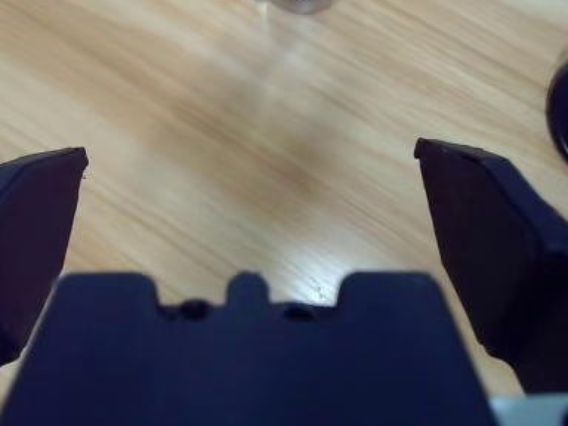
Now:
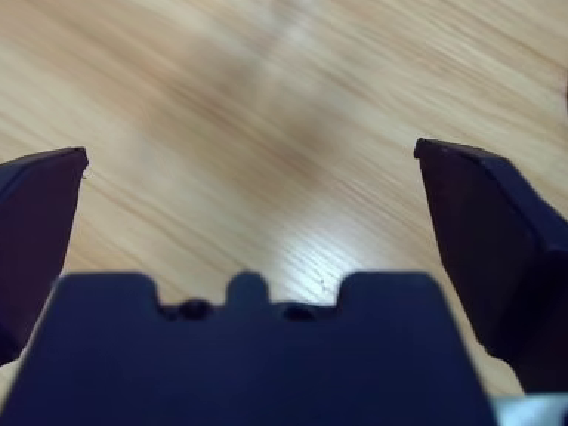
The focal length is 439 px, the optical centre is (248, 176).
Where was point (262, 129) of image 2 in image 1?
[261, 144]
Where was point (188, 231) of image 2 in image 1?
[192, 241]
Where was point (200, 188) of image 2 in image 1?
[203, 200]
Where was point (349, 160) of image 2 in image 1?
[344, 173]
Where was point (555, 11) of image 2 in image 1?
[532, 35]
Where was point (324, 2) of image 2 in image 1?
[318, 28]
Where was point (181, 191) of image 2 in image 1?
[185, 203]
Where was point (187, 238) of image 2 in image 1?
[190, 248]
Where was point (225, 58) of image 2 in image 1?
[227, 79]
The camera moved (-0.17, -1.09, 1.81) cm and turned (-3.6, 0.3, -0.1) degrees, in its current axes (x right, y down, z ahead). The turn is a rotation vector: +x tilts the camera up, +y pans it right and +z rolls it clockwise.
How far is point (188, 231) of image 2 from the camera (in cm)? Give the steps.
Same point in image 1: (192, 241)
Lens distortion: small
With the camera's turn undone = (192, 241) rotated by (3.6, -0.3, 0.1) degrees = (190, 213)
Parallax in y = 213 - 231 = -18 px
Pixels from centre = 213 - 176 = 37 px
Depth = (focal length * move down - pixels from centre * move ahead) / parallax = (439 * (-1.09) - 37 * 1.81) / (-18) = (-478.51 - 66.97) / (-18) = -545.48 / (-18) = 30.3 cm
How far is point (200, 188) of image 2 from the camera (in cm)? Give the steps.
Same point in image 1: (203, 200)
Lens distortion: small
With the camera's turn undone = (203, 200) rotated by (3.6, -0.3, 0.1) degrees = (201, 172)
Parallax in y = 172 - 188 = -16 px
Pixels from centre = 172 - 176 = -4 px
Depth = (focal length * move down - pixels from centre * move ahead) / parallax = (439 * (-1.09) - (-4) * 1.81) / (-16) = (-478.51 - (-7.24)) / (-16) = -471.27 / (-16) = 29.5 cm
